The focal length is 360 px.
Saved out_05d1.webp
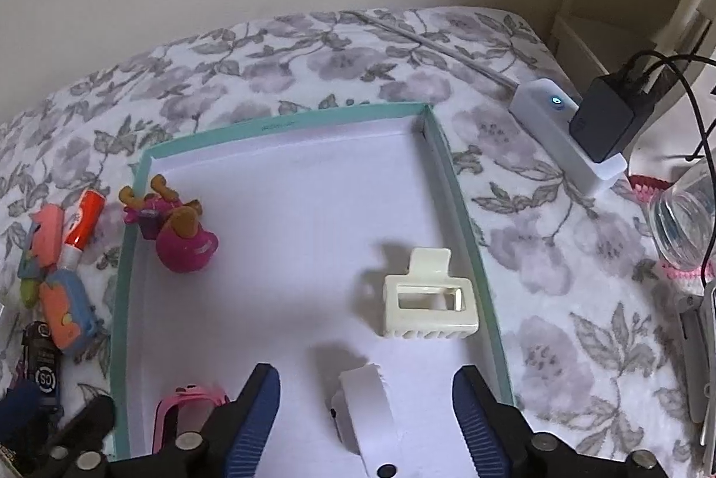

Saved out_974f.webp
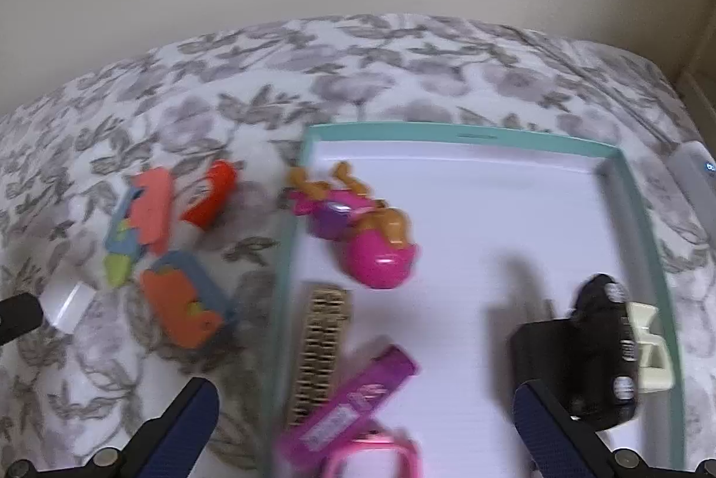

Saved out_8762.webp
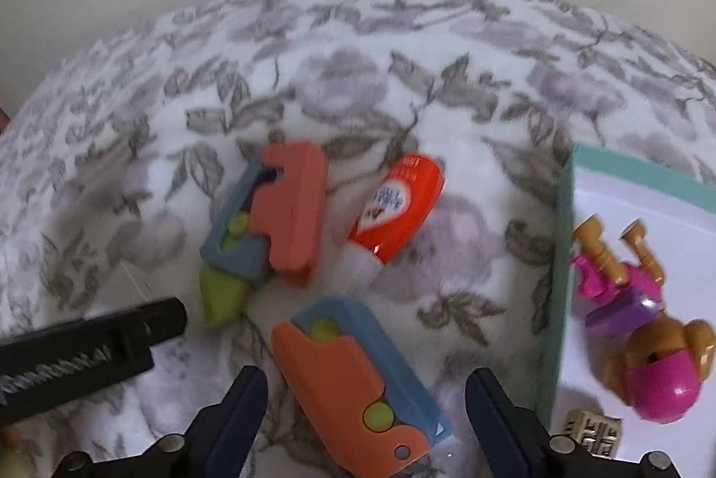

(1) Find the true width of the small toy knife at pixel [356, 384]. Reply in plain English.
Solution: The small toy knife at pixel [356, 384] measures 4.1 cm across.
